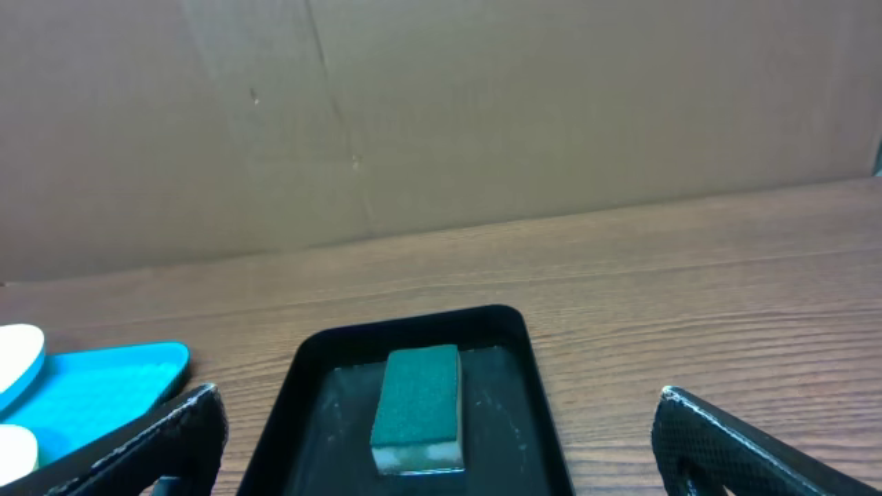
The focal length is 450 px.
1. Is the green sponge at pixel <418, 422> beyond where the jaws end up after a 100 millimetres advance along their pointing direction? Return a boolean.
True
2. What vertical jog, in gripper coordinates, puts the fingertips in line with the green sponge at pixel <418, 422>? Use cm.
For the arm to point straight at the green sponge at pixel <418, 422>, its up/down shift in the gripper's own frame is 15.3 centimetres down.
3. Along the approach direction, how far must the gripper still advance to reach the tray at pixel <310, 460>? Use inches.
Approx. 5.9 inches.
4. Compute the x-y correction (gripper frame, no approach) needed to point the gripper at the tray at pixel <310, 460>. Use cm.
The sideways and vertical offset from the gripper's axis to the tray at pixel <310, 460> is 9.0 centimetres left and 19.8 centimetres down.
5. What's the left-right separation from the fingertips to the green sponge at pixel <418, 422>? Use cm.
My estimate is 1.3 centimetres left.
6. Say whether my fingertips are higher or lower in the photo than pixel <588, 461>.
The fingertips are higher in the photo.
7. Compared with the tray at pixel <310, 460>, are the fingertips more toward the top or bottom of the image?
The fingertips are closer to the top edge than the tray at pixel <310, 460>.
